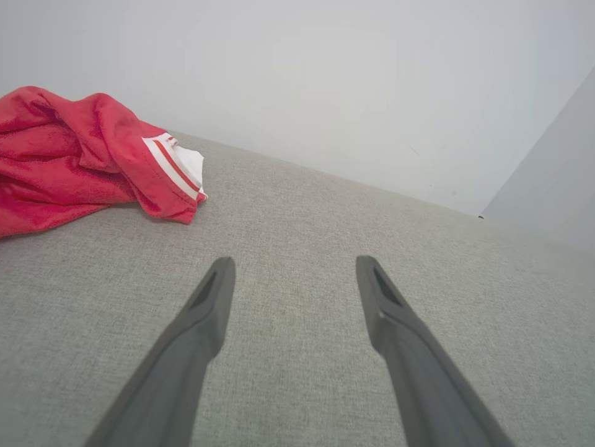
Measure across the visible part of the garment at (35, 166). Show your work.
Actual size ≈ 10.8 cm
Edge pixels: (14, 91), (52, 227)
Size in pixels = sqrt((52 - 14)^2 + (227 - 91)^2) = 141 px
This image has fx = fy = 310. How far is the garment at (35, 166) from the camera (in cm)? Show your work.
Distance from the camera = focal length * actual size / size in pixels = 310 * 10.8 / 141 = 23.7 cm
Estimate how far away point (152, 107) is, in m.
0.588
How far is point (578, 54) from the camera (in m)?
0.578
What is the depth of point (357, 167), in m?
0.698
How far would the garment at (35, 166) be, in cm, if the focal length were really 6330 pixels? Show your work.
Distance from the camera = focal length * actual size / size in pixels = 6330 * 10.8 / 141 = 484.9 cm
